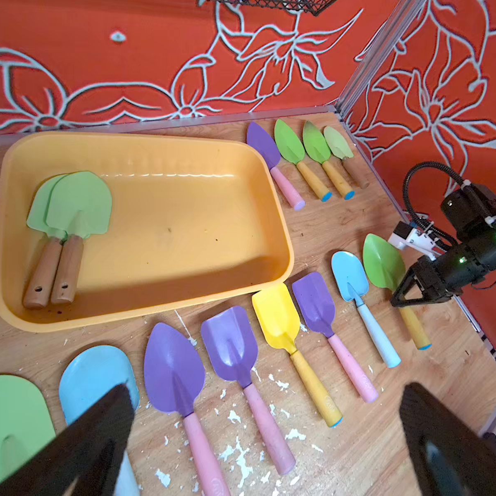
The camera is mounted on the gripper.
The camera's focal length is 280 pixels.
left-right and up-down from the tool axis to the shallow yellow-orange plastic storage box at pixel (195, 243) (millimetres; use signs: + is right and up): [-112, -120]
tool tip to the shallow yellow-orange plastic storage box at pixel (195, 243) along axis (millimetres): 336
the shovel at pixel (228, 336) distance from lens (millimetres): 392
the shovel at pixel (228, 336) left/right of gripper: left
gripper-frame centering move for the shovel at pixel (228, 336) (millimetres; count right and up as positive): [-51, -203]
